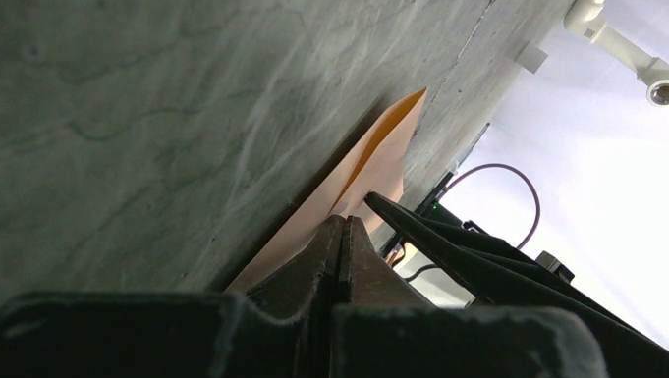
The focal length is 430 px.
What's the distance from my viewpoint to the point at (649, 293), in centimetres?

82.6 cm.

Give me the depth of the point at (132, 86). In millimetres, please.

39 mm.

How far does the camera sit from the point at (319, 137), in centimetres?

8.8 cm.

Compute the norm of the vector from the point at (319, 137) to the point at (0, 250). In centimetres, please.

5.8 cm.

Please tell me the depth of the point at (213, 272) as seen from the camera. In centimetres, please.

9.0 cm.

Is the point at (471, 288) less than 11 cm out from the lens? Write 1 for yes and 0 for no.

0

